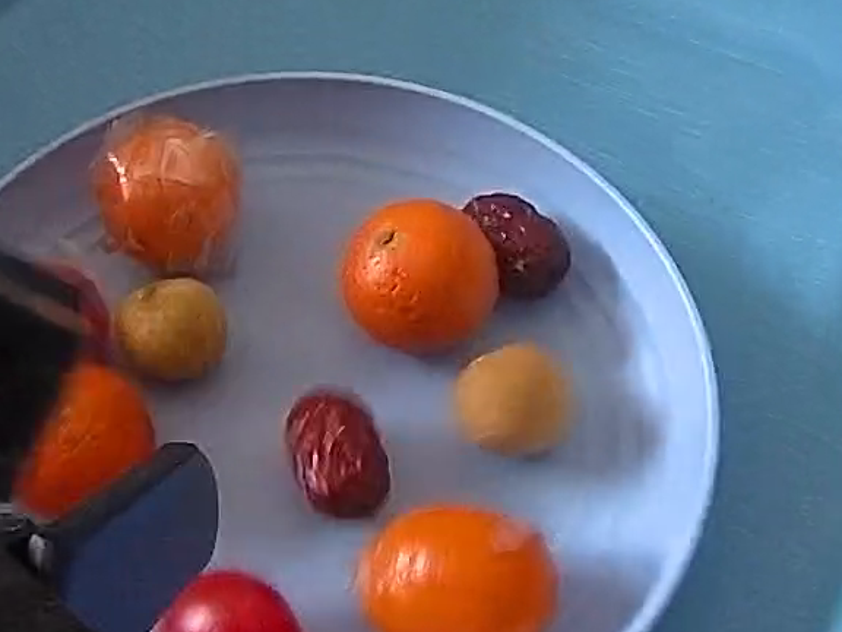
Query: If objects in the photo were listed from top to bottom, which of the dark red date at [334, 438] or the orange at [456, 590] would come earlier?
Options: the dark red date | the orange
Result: the dark red date
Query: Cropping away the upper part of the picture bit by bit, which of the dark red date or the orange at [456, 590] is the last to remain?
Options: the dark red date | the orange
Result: the orange
